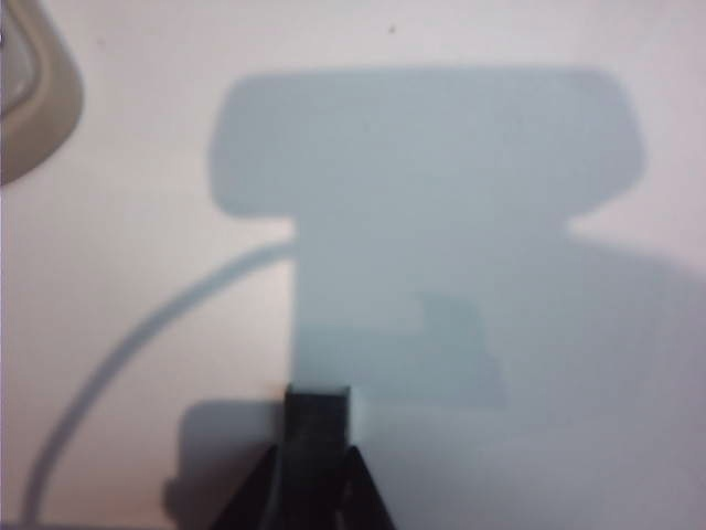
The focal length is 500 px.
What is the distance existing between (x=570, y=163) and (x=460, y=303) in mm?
33

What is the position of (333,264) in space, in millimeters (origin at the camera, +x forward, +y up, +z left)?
(99, 0, 5)

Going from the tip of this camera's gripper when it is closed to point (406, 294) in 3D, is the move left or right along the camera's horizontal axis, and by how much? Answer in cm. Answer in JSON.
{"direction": "right", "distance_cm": 1.8}

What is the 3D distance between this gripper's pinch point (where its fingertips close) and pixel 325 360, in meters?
0.018

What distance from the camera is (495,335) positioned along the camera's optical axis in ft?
0.320

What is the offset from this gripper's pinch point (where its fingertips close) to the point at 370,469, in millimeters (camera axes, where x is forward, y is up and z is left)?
(6, -5, -11)

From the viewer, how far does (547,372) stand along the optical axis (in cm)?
9.8

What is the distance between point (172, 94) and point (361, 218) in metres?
0.044

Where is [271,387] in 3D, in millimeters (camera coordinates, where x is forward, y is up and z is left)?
(102, -25, 18)

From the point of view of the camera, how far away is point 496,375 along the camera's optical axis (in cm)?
9.8

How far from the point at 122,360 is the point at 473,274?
0.240 feet

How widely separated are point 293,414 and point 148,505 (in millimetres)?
41

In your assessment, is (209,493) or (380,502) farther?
(209,493)

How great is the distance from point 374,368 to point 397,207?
0.106 ft

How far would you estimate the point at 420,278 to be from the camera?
98mm

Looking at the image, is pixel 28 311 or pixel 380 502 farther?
pixel 28 311

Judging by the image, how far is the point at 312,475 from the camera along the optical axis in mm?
94

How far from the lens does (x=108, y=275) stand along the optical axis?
102mm

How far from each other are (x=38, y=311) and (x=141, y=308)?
0.072ft

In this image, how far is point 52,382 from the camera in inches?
4.13

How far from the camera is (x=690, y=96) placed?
0.091 metres

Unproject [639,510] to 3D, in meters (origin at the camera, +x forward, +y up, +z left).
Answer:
(0.099, -0.049, -0.055)

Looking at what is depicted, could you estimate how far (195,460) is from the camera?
0.104 m
